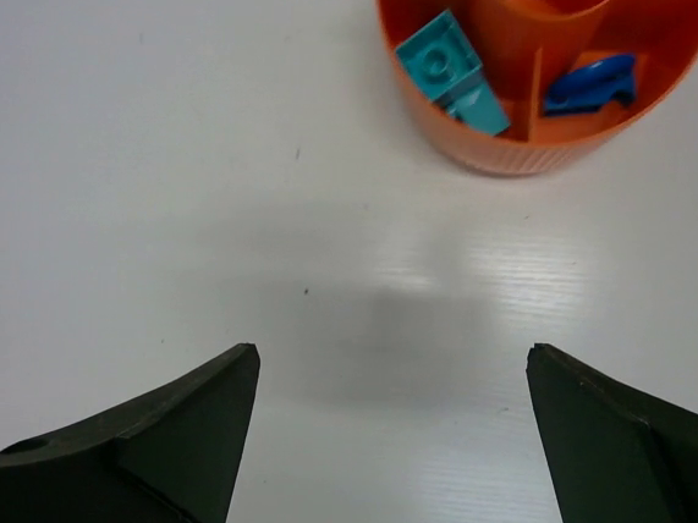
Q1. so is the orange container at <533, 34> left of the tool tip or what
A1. no

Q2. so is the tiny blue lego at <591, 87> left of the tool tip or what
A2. no

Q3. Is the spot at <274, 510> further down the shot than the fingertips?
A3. Yes.

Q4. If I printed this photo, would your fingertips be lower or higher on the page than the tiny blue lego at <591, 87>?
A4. The fingertips are lower in the photo.

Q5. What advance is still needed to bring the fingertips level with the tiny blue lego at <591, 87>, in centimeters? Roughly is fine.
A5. About 16 centimetres along the axis.

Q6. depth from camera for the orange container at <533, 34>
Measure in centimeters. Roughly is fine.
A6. That's 20 centimetres.

